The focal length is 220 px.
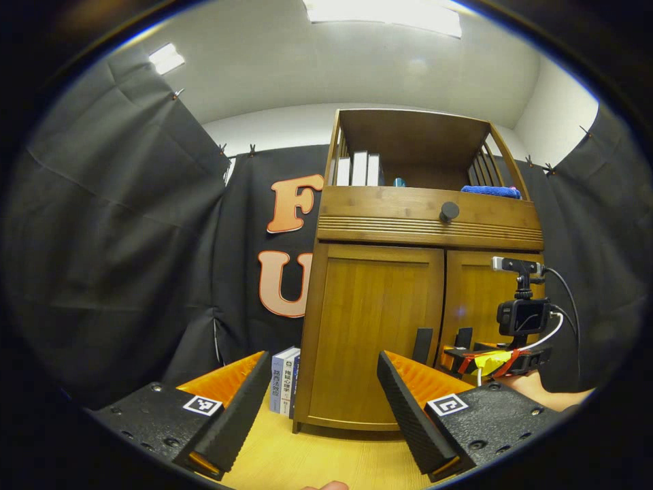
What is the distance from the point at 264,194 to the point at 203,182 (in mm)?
355

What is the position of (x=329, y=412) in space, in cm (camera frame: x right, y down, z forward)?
(0.8, 43.4, 35.7)

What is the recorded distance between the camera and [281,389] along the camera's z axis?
0.501 metres

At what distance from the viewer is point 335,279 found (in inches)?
17.30

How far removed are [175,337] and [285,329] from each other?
51.1cm

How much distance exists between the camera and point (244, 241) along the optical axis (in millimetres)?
1033

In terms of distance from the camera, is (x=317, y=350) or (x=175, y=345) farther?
(x=175, y=345)

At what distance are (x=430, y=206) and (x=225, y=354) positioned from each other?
3.694 feet

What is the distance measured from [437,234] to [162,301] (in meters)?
0.973

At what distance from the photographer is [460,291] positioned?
376mm

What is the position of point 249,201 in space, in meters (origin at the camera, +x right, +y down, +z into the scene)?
(-0.405, -0.260, 1.077)

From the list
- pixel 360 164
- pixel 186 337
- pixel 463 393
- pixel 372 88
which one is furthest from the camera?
pixel 372 88

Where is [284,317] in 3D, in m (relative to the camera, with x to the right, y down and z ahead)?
(-0.184, 0.361, 0.898)

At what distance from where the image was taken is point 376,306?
1.330 feet

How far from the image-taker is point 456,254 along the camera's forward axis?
39.6 centimetres

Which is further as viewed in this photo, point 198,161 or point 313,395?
point 198,161

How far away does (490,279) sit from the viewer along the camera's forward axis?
0.362 metres

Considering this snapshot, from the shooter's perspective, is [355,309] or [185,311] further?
[185,311]

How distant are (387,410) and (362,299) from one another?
310 mm

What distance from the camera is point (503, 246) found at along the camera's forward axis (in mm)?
362

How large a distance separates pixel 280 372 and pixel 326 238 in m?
0.451

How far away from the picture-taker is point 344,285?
0.431 m

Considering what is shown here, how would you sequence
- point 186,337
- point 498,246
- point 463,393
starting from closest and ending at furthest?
point 463,393 → point 498,246 → point 186,337
